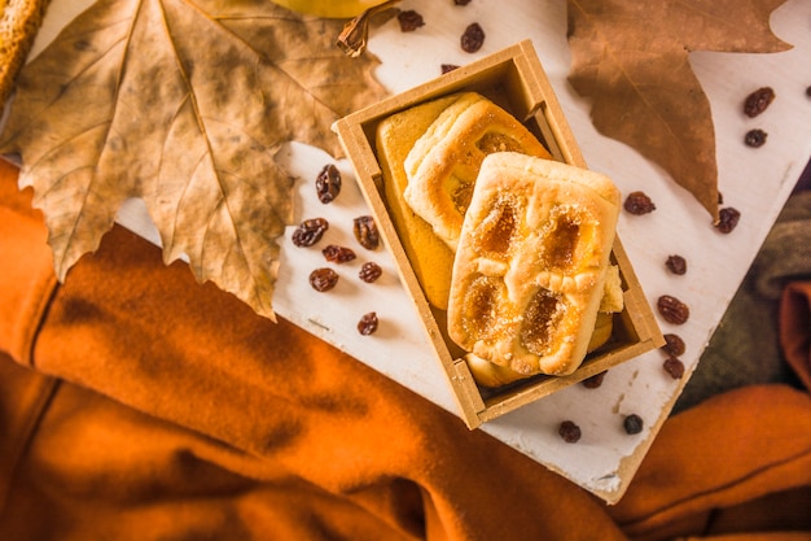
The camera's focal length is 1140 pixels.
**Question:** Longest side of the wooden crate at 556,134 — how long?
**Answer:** 12.1 cm

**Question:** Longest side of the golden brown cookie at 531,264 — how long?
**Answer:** 7.3 cm

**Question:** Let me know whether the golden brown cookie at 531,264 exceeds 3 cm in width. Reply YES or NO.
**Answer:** YES

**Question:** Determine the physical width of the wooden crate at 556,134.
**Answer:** 7.7 cm

